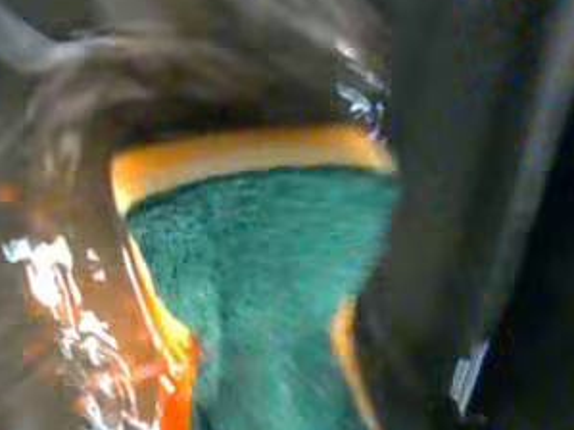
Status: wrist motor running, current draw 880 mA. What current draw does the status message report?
880 mA

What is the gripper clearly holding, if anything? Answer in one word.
Unclear

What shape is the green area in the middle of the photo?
It is wide at the top and narrows towards the bottom, with a gently curved upper edge.

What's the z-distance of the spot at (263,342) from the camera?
4.8 inches

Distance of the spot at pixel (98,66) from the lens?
5.0 inches

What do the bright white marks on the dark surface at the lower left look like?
Shiny, jagged reflections

